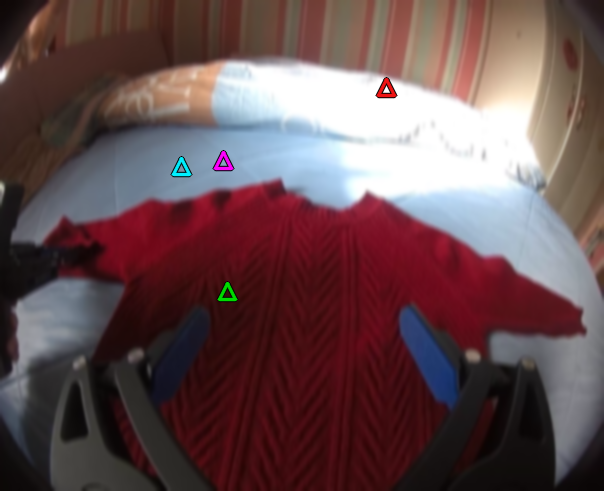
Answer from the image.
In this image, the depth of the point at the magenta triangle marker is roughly 43 cm.
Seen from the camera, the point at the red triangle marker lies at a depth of 62 cm.
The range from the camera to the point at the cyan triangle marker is 41 cm.
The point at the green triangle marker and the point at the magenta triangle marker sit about 31 cm from each other.
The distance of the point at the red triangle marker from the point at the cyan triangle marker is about 67 cm.
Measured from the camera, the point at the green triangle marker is 22 cm away.
